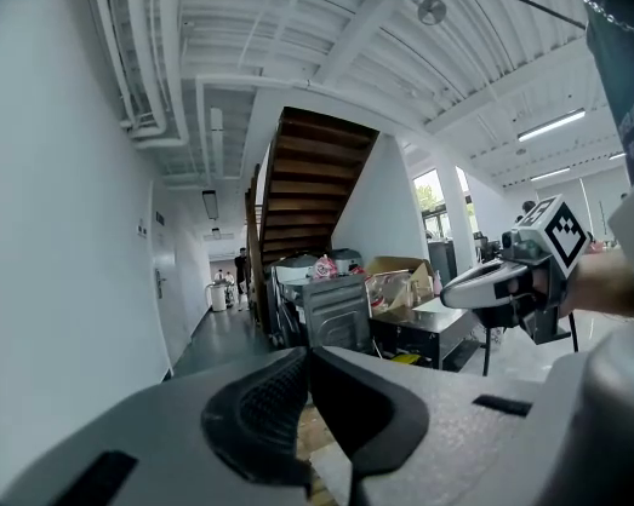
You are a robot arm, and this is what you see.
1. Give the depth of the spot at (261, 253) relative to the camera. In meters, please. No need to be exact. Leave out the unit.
3.0
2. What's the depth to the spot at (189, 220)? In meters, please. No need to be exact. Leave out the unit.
3.5
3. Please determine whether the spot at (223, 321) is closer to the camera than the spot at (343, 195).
nope
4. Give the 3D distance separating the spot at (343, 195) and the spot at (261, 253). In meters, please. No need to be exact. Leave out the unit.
1.6
